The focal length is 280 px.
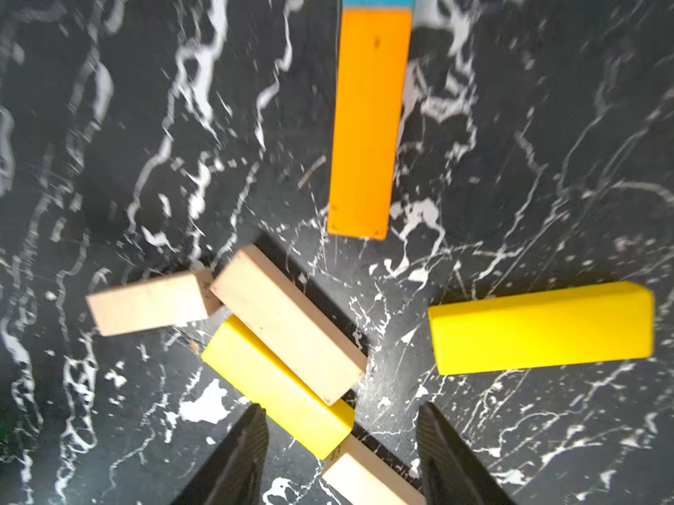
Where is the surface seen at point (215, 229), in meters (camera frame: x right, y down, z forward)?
(-0.069, -0.012, 0.162)

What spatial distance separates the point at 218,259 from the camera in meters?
0.166

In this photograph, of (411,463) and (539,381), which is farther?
(411,463)

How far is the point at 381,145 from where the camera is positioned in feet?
0.403

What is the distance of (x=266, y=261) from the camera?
151mm

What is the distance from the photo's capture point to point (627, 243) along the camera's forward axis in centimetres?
12.8

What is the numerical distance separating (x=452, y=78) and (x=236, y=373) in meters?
0.176

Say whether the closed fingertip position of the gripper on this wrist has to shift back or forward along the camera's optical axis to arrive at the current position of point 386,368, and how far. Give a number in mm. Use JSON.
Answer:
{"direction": "forward", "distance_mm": 67}

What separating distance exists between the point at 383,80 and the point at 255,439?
127 mm

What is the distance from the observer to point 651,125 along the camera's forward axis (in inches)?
4.60

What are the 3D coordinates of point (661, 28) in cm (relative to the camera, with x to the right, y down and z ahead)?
(12.9, -8.3, 11.0)

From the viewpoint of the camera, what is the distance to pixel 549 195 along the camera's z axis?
0.129 meters

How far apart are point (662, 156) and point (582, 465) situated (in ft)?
0.501

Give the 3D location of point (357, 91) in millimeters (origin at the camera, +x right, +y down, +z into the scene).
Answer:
(9, -64, 121)

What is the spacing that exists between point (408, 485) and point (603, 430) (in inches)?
4.36

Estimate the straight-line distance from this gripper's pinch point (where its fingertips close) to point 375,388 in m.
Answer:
0.077

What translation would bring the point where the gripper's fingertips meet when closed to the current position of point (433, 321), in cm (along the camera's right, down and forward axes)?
(4.4, -2.0, 4.2)

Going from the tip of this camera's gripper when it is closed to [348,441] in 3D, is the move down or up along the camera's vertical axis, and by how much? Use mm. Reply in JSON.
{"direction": "down", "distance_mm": 54}

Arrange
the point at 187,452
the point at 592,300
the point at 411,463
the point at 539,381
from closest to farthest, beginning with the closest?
1. the point at 592,300
2. the point at 539,381
3. the point at 411,463
4. the point at 187,452

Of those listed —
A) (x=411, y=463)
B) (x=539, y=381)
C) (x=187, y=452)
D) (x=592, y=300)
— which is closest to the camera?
(x=592, y=300)

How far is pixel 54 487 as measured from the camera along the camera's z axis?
0.762 feet

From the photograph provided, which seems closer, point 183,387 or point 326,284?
point 326,284

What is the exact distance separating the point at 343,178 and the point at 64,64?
0.545 feet

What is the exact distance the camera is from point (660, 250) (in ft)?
0.413

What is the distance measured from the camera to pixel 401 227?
144mm

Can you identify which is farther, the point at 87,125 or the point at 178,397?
the point at 178,397

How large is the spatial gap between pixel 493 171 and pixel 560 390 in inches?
4.50
